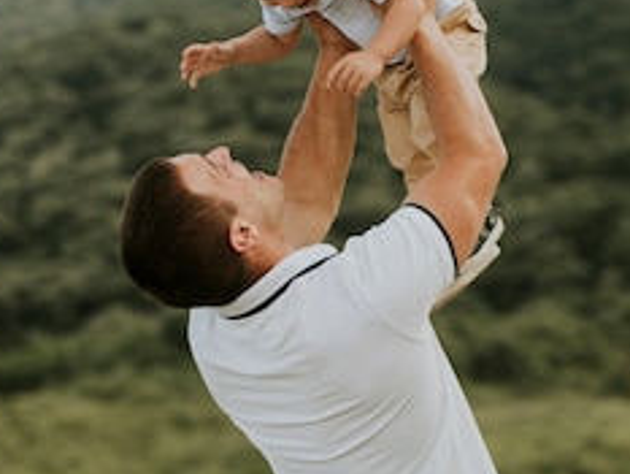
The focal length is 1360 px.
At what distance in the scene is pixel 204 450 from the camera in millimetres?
24708

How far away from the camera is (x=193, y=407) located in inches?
1067

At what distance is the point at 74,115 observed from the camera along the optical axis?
42.5 metres

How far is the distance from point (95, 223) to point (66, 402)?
998 centimetres

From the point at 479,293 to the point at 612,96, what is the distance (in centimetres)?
1152

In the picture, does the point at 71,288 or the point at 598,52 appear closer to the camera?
the point at 71,288

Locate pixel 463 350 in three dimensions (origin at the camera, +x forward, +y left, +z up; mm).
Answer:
(29861, -3262, -2496)

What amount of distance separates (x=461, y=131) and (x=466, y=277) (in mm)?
268

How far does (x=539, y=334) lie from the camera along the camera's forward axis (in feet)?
102

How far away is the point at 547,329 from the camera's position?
3120 cm

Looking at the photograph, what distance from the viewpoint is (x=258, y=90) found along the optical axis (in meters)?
41.8

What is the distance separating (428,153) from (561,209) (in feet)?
111

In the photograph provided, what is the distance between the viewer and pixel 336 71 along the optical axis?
2.66 meters

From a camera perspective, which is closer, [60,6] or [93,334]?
[93,334]

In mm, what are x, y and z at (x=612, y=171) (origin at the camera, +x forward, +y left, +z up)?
(38341, -8317, 1806)

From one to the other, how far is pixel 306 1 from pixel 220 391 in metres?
1.00

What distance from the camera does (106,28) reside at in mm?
47040

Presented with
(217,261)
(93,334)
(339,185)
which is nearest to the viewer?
(217,261)

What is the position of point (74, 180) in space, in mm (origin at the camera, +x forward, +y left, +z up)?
(38953, 6904, 1625)

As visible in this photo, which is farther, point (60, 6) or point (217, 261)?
point (60, 6)

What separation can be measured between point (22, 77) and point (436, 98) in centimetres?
4416

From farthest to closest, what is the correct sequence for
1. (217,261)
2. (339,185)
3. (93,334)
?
(93,334), (339,185), (217,261)

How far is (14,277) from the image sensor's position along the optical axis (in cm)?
3440
